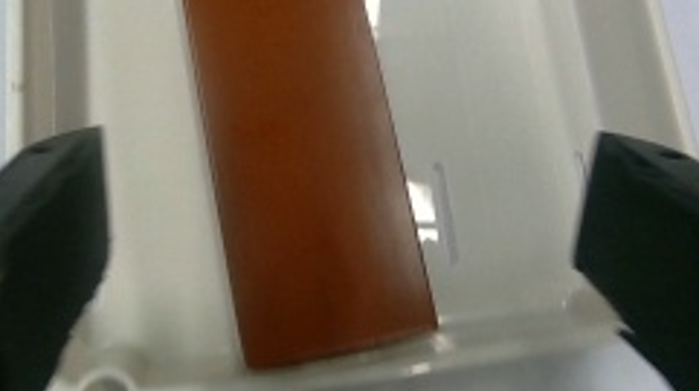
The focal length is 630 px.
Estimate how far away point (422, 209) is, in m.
0.22
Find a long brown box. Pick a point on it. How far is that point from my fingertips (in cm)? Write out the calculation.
Where the fingertips would meet: pixel (329, 186), depth ≈ 11.2 cm
Long brown box: pixel (329, 288), depth ≈ 15.2 cm
Forward = object depth - fingertip depth = 15.2 - 11.2 = 4.0 cm
Right of the fingertips ≈ 0.3 cm
Down from the fingertips ≈ 2.7 cm
Total distance = √(forward² + right² + down²) = √(4.0² + 0.3² + 2.7²) = 4.8 cm
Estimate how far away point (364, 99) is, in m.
0.16
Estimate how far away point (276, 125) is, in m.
0.16
